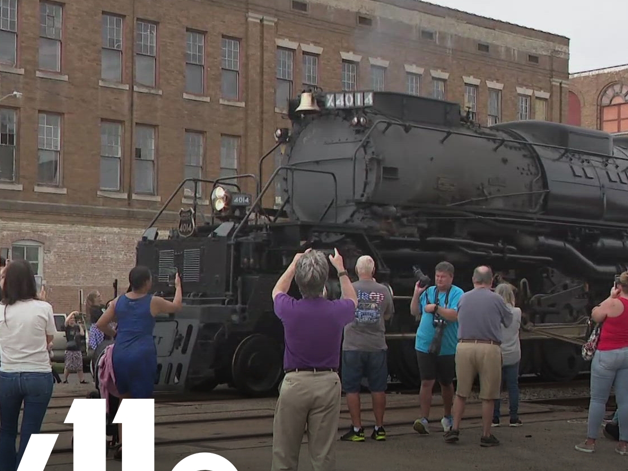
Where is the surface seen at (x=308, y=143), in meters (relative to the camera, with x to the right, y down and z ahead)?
(-0.09, -1.41, 17.02)

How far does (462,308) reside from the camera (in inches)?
425

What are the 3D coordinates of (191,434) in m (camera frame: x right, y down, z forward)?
(-1.20, 1.96, 10.94)

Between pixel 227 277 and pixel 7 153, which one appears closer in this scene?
pixel 227 277

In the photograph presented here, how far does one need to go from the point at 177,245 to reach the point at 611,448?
7.42 m

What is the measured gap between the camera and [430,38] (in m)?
38.4

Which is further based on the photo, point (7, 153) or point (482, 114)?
point (482, 114)

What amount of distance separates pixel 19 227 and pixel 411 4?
1448 cm

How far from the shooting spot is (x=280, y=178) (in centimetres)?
1749

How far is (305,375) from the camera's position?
23.8 ft

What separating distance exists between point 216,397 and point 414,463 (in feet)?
20.0

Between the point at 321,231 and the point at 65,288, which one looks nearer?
the point at 321,231

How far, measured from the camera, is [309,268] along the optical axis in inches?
288

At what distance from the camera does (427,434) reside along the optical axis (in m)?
11.3

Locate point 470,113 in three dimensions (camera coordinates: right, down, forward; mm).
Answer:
(2523, -1958, 17959)

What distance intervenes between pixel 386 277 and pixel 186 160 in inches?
770

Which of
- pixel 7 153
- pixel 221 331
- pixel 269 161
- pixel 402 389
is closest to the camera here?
pixel 221 331

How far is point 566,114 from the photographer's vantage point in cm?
4354

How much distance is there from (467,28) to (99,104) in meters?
14.1

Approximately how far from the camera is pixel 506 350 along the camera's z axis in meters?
12.4

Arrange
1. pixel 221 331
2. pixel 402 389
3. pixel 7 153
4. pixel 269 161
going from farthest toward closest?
pixel 269 161 → pixel 7 153 → pixel 402 389 → pixel 221 331

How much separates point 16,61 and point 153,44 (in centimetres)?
441

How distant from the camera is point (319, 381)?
7.23 m
